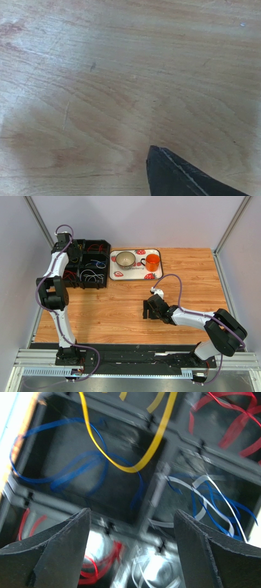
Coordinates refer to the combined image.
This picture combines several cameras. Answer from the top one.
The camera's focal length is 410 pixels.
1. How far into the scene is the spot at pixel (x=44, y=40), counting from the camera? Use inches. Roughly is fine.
6in
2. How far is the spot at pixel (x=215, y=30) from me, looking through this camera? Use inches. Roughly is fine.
6in
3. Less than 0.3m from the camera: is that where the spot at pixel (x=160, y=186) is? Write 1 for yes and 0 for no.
1
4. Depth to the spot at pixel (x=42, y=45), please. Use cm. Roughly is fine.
15cm
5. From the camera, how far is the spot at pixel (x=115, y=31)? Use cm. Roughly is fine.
15cm
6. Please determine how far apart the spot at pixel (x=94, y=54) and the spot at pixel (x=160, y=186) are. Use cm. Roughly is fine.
5cm
